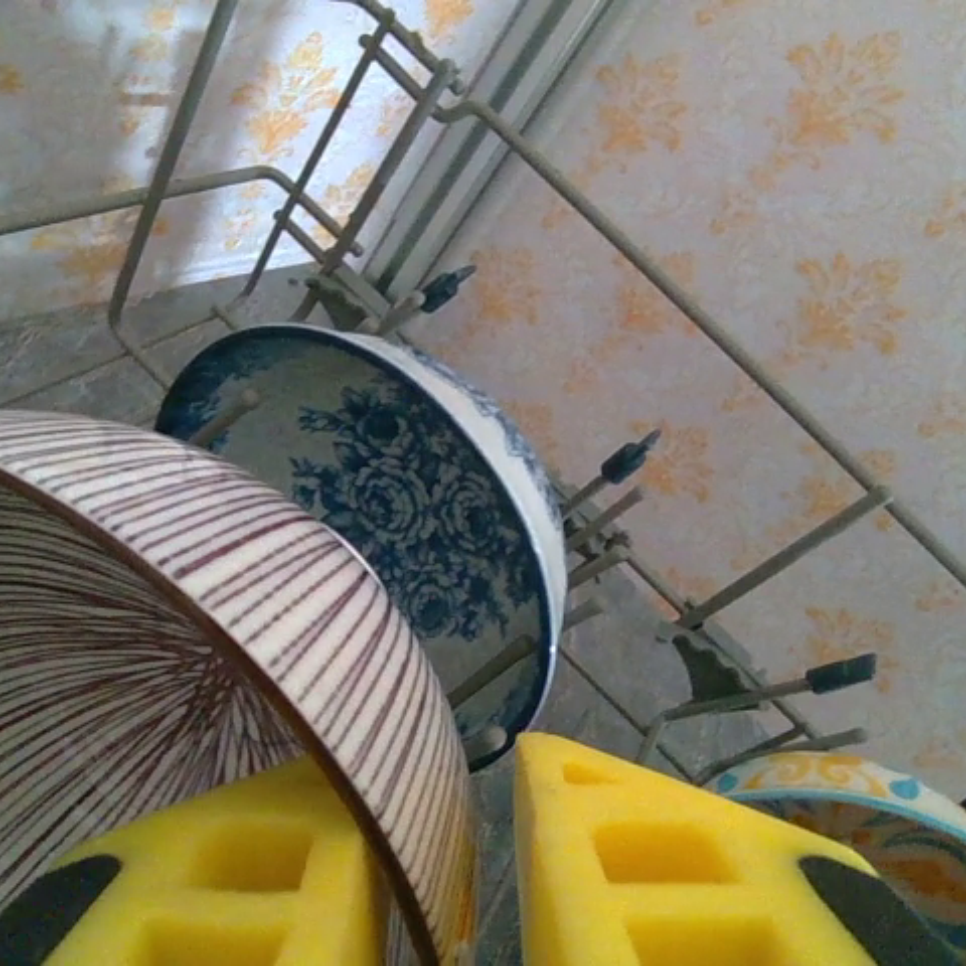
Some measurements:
To center the gripper on the orange-and-teal bowl seen at column 894, row 803, go left or right?

right

wrist cam says up or down from the gripper axis for the orange-and-teal bowl seen at column 894, row 803?

Down, as the camera sees it.

How far ahead along the tool axis is the dish rack seen at column 745, row 361 from the TCP?

It's 0.162 m.

Let me know the depth of the orange-and-teal bowl seen at column 894, row 803.

Around 0.189 m.

In the left-right direction, how far is the dish rack seen at column 745, row 361 from the fingers?

Probably 0.087 m right.

